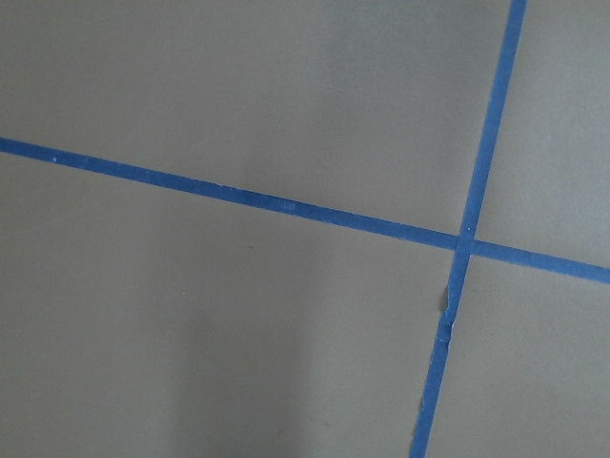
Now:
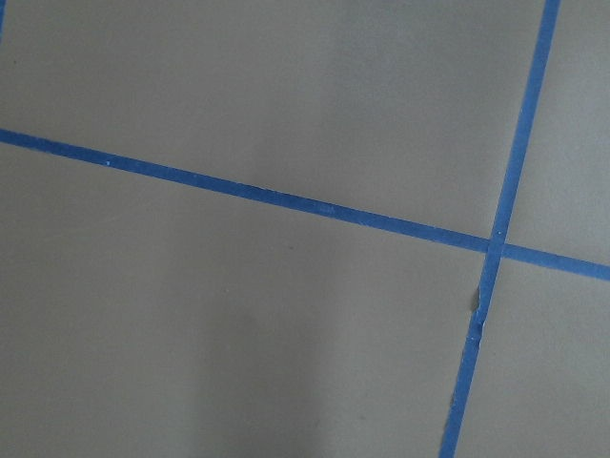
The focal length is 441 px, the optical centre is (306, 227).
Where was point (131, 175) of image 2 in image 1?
[79, 172]
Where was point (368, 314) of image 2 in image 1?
[332, 316]
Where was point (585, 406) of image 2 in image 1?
[559, 409]
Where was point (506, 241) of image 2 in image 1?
[475, 238]
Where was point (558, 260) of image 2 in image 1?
[529, 256]
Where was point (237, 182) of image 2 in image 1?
[193, 179]
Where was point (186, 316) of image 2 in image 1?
[140, 321]
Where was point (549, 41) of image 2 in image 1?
[519, 26]
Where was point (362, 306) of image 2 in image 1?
[326, 308]
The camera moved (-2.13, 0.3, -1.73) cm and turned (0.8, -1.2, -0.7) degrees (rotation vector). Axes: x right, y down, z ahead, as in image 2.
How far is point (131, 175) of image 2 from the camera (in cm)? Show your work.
Match in image 1: (79, 172)
Lens distortion: small
Without the rotation = (79, 172) rotated by (-0.8, 1.2, 0.7) degrees = (92, 176)
Disparity in x = 92 - 131 = -39 px
Pixels from centre = 92 - 306 = -214 px
Depth = (focal length * move right - pixels from centre * move ahead) / disparity = (441 * (-2.13) - (-214) * (-1.73)) / (-39) = (-939.33 - 370.22) / (-39) = -1309.55 / (-39) = 33.6 cm
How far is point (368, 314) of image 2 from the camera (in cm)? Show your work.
Match in image 1: (332, 316)
Lens distortion: small
Without the rotation = (332, 316) rotated by (-0.8, 1.2, 0.7) degrees = (340, 323)
Disparity in x = 340 - 368 = -28 px
Pixels from centre = 340 - 306 = 34 px
Depth = (focal length * move right - pixels from centre * move ahead) / disparity = (441 * (-2.13) - 34 * (-1.73)) / (-28) = (-939.33 - (-58.82)) / (-28) = -880.51 / (-28) = 31.4 cm
